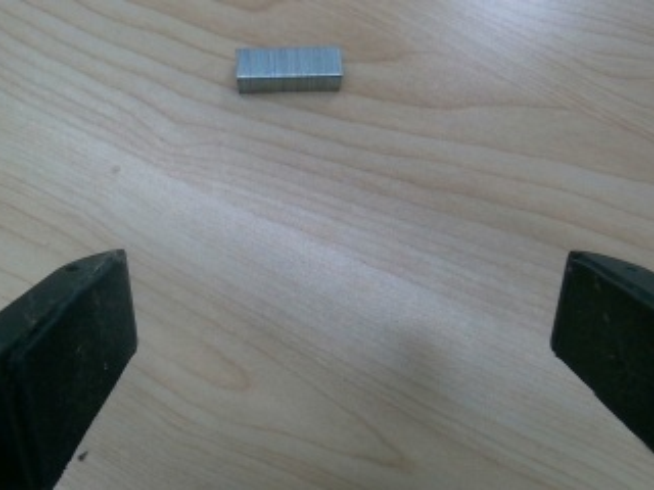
Query: Depth of the staple strip at <289, 68> from the viewer?
(A) 8 cm
(B) 15 cm
Result: (B)
Query: Depth of the spot at <434, 188> from the viewer?
(A) 15 cm
(B) 41 cm
(C) 9 cm
(D) 25 cm
Result: (A)
Query: Depth of the spot at <219, 186> from the viewer?
(A) 6 cm
(B) 9 cm
(C) 14 cm
(D) 23 cm
Result: (C)
